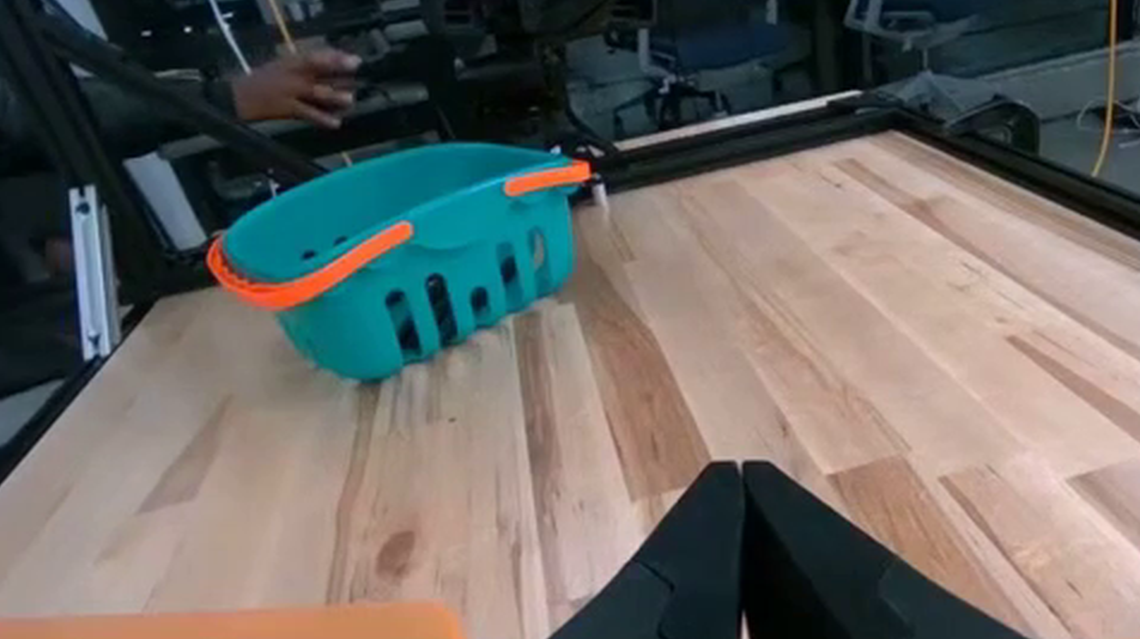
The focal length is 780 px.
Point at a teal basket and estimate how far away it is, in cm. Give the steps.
Location: (480, 192)
Endpoints: (278, 314), (580, 163)
Apparent size = sqrt((580 - 278)^2 + (314 - 163)^2) = 338 px
Physical size ≈ 21.0 cm
Depth = focal length * physical size / apparent size = 780 * 21.0 / 338 = 48.5 cm
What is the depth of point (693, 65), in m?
3.221
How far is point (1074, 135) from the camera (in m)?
3.140
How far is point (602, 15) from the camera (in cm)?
53.2
